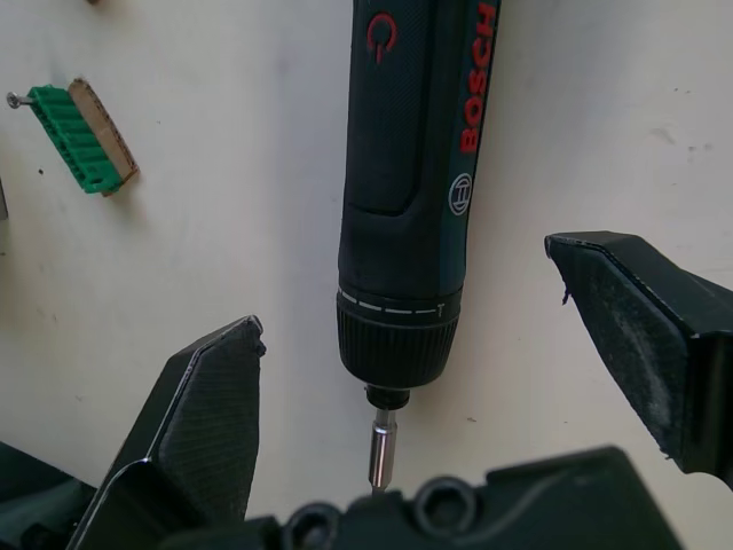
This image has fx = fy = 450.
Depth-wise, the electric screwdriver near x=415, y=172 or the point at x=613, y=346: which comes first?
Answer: point at x=613, y=346
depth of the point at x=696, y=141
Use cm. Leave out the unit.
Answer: 11.4
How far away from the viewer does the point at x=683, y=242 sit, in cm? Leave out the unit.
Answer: 12.1
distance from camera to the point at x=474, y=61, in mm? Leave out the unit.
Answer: 104
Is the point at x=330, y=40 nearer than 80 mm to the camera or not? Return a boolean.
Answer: False
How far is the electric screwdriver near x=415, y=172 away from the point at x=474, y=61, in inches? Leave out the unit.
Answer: 1.1
